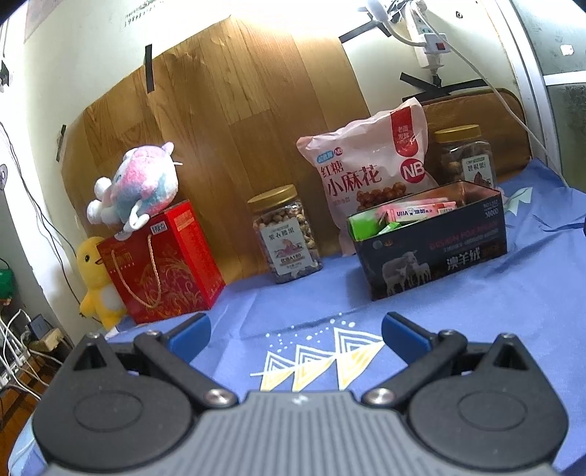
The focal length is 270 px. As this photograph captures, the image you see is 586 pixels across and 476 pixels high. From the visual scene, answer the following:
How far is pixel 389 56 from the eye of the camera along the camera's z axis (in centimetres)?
42.2

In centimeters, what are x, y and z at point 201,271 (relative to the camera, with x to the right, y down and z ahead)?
(-18.4, 3.8, 48.8)

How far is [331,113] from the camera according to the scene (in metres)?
0.47

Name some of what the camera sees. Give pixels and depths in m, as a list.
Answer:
- dark sheep-printed box (432, 249): 0.297 m
- desk (476, 330): 0.213 m
- nut jar (286, 234): 0.458 m
- pink snack bag (370, 176): 0.435 m

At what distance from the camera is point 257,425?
5.0cm

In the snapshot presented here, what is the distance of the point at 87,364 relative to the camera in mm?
67

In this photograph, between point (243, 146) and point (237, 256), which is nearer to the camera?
point (243, 146)

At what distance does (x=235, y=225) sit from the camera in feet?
1.84

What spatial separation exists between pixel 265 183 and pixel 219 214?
0.12 meters

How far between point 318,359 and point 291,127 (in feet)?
1.34

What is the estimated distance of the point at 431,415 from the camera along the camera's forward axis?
48mm

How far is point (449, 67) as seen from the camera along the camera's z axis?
414 millimetres

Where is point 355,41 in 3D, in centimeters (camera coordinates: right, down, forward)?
(11.1, -41.9, 41.6)

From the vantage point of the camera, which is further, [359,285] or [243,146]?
[243,146]

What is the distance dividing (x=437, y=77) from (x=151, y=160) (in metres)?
0.58

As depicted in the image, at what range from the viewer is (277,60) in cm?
42.8

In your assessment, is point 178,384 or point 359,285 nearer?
point 178,384

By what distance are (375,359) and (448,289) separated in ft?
0.39
